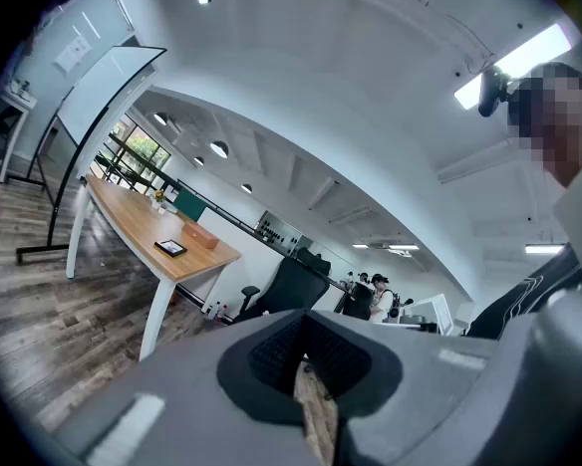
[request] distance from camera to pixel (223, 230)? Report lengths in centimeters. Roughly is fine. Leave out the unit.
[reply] 147
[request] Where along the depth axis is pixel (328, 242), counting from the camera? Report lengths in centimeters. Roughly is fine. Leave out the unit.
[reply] 644
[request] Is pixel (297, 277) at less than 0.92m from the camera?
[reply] no
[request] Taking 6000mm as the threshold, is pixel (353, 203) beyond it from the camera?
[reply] no
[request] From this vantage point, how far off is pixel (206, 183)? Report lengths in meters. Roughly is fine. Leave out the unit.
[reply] 6.23
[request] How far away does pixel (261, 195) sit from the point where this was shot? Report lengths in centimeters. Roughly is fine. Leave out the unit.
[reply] 628
